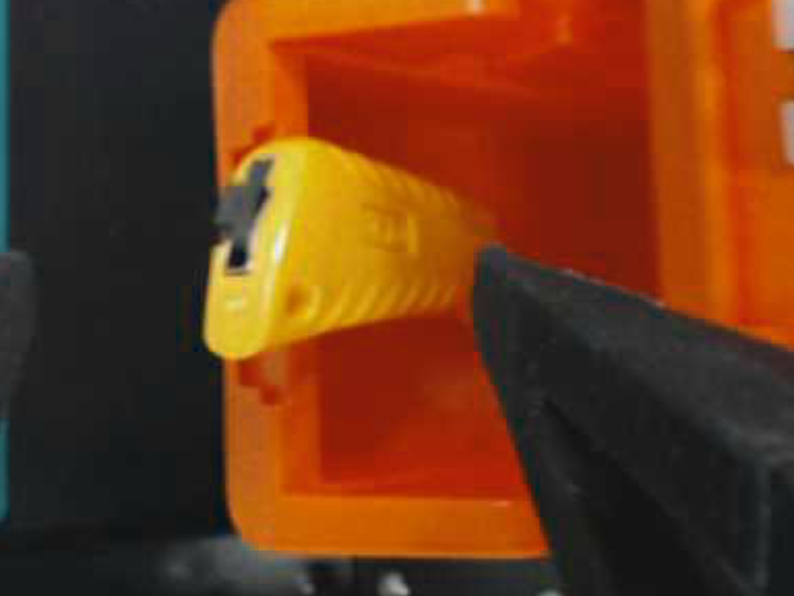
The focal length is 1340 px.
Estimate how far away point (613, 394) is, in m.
0.113
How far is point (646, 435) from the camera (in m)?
0.106
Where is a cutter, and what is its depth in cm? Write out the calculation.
Location: (346, 265)
Endpoints: (312, 137), (358, 326)
Apparent size = √((358 − 312)² + (326 − 137)²) = 195 px
Physical size ≈ 3.7 cm
Depth = focal length × physical size ÷ apparent size = 1340 × 3.7 ÷ 195 = 25.4 cm
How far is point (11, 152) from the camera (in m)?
0.382
